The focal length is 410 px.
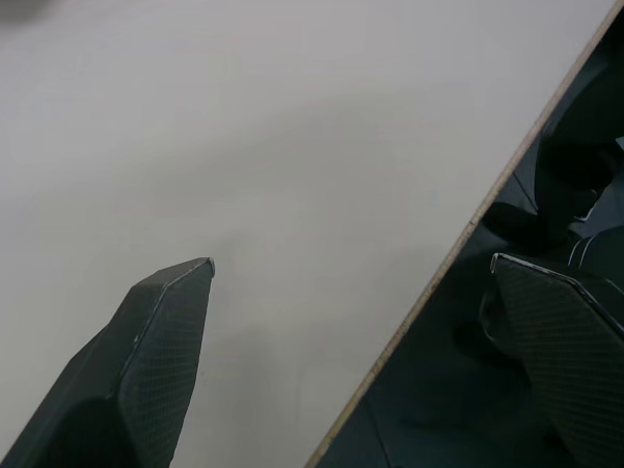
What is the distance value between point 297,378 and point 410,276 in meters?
0.043

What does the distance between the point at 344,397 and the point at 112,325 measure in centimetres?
6.5

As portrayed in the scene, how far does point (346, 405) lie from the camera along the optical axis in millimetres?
106

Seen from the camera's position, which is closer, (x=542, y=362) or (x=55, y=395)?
(x=55, y=395)

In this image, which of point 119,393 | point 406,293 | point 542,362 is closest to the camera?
point 119,393

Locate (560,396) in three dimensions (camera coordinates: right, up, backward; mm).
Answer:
(46, -30, -75)

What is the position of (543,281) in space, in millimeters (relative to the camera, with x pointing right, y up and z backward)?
(46, -10, -81)

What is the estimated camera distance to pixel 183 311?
78mm

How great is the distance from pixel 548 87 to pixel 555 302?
0.103 meters

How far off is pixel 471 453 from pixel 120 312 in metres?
0.859

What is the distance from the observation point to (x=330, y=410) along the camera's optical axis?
105 mm

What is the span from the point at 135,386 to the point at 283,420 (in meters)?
0.055

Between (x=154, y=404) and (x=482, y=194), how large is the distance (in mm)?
111

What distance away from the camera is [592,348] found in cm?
6.7

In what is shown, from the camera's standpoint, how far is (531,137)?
0.139 meters

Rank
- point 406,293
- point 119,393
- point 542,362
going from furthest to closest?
1. point 406,293
2. point 542,362
3. point 119,393

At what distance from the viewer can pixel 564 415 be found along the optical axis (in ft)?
0.242

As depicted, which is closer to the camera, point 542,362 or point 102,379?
point 102,379

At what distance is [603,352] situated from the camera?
0.064 meters

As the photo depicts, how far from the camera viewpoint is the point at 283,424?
103 millimetres

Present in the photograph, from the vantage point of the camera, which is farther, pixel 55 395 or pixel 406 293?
pixel 406 293

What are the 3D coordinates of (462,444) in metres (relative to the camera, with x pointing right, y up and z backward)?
(0.290, -0.408, -0.779)

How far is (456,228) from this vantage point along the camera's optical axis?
0.126m
